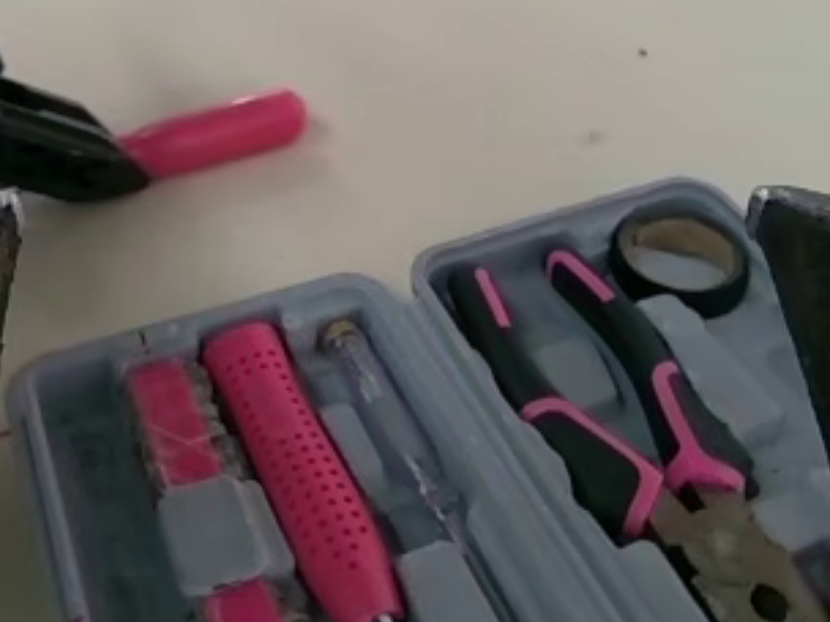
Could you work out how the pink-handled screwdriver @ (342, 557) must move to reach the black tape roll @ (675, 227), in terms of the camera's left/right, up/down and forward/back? Right by 11.9 centimeters, up by 7.7 centimeters and forward by 9.4 centimeters
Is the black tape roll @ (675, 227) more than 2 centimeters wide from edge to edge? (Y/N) Y
